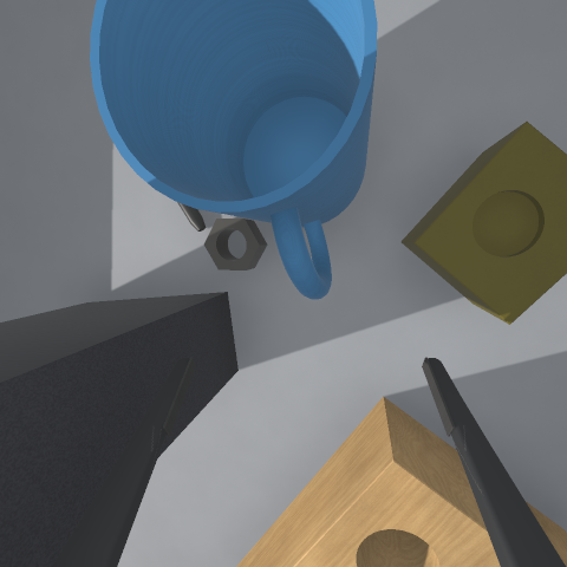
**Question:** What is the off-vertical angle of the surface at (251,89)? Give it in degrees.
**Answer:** about 0°

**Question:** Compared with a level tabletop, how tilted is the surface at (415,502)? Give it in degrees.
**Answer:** about 0°

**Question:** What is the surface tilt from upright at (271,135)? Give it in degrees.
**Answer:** about 90°

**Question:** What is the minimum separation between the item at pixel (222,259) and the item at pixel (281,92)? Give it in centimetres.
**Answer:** about 0.8 cm

